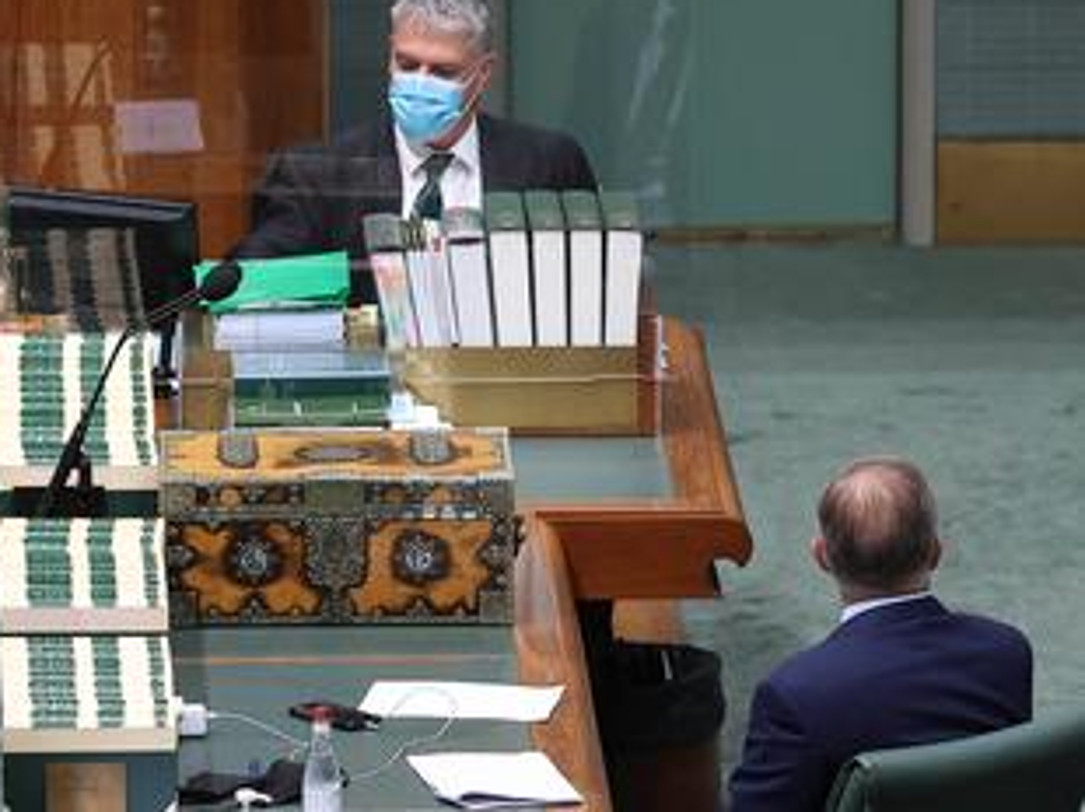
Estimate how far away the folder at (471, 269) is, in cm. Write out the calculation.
Edge pixels: (462, 208), (476, 347)
Real span: about 18.1 cm
Apparent span = sqrt((476 - 462)^2 + (347 - 208)^2) = 140 px
Focal length: about 9740 px
Distance from the camera = focal length * real span / apparent span = 9740 * 18.1 / 140 = 1259.2 cm
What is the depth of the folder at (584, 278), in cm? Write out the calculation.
Edge pixels: (581, 191), (589, 347)
Real span: about 20.4 cm
Apparent span = sqrt((589 - 581)^2 + (347 - 191)^2) = 156 px
Distance from the camera = focal length * real span / apparent span = 9740 * 20.4 / 156 = 1273.7 cm
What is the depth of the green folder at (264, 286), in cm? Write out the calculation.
Edge pixels: (198, 278), (352, 269)
Real span: about 20.7 cm
Apparent span = sqrt((352 - 198)^2 + (278 - 269)^2) = 154 px
Distance from the camera = focal length * real span / apparent span = 9740 * 20.7 / 154 = 1309.2 cm
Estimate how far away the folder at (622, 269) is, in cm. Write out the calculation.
Edge pixels: (622, 192), (625, 347)
Real span: about 20.2 cm
Apparent span = sqrt((625 - 622)^2 + (347 - 192)^2) = 155 px
Distance from the camera = focal length * real span / apparent span = 9740 * 20.2 / 155 = 1269.3 cm
